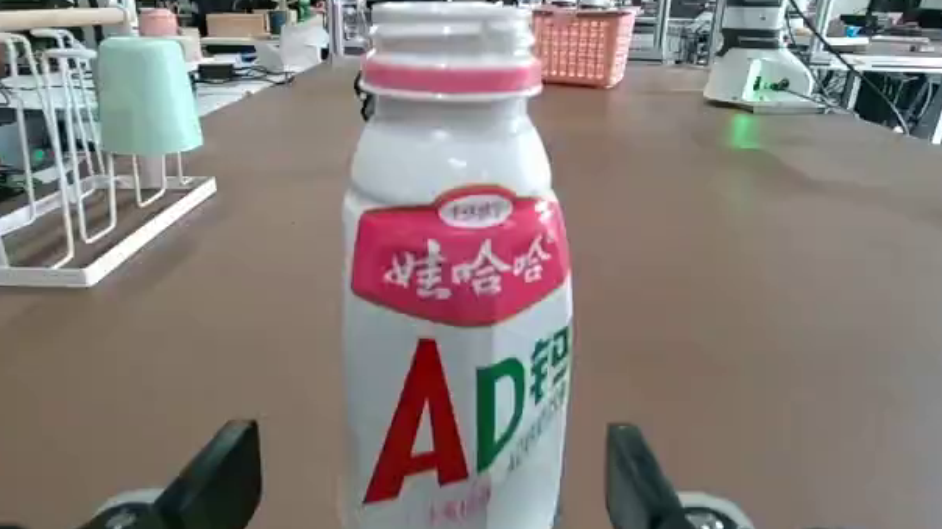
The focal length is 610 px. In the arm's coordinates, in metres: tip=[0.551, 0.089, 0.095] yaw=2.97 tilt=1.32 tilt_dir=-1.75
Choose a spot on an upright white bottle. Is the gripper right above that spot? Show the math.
Upright white bottle: pixel (459, 322)
Going straight down, the gripper lands at: (437, 431)
Offset right in the picture ≈ 0.006 m
Offset up in the picture ≈ -0.011 m (measured in the arm's xy plane; from this camera angle, the point appears above the landing spot)
Picture right, in the arm's axes = (cos(yaw), sin(yaw)) = (cos(2.97), sin(2.97)) = (-0.985, 0.171)
Picture up, in the arm's axes = (-sin(yaw), cos(yaw)) = (-0.171, -0.985)
Move = offset right × picture right + offset up × picture up = 0.006 × (-0.985, 0.171) + (-0.011) × (-0.171, -0.985) = (-0.004, 0.012) m
New position = tip + move = (0.551, 0.089) + (-0.004, 0.012) = (0.547, 0.101) m
Distance to move = √((-0.004)² + 0.012²) = 0.013 m
Lined up (within 0.02 m)? 0.013 < 0.02, so yes
